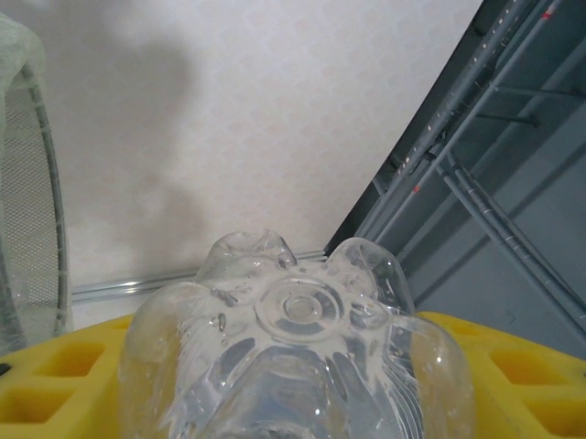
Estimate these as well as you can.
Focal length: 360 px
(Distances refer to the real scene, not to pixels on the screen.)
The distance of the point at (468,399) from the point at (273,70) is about 585 mm.
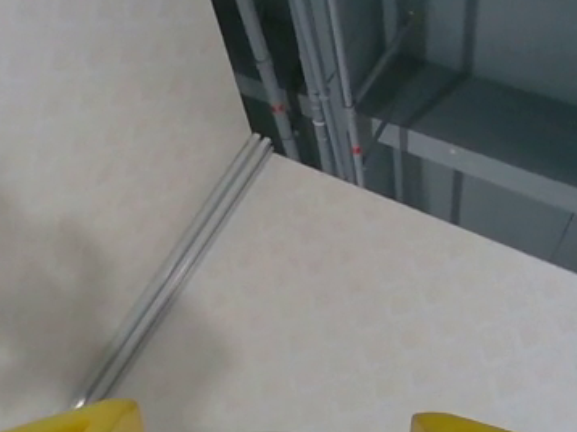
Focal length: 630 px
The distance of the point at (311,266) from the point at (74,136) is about 397 mm.
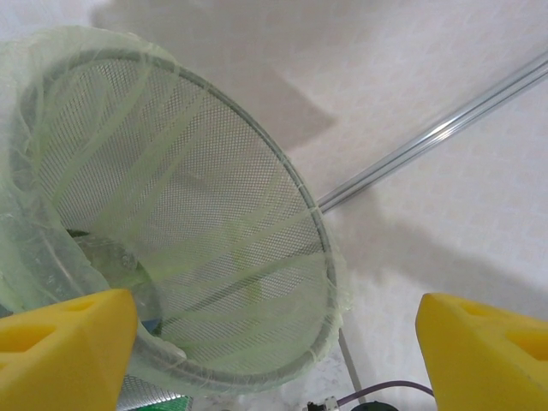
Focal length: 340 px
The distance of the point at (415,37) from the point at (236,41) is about 287 mm.
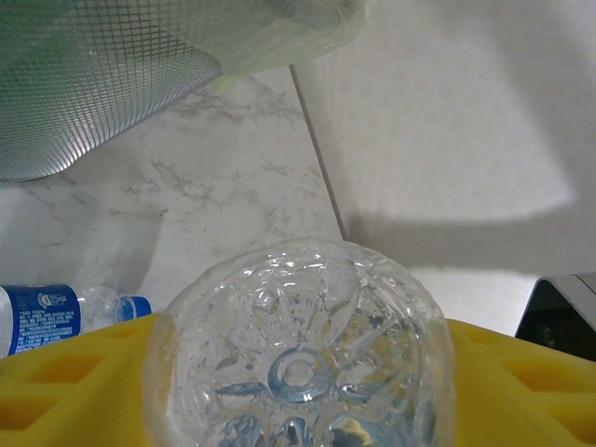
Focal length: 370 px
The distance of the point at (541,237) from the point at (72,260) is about 702 mm.
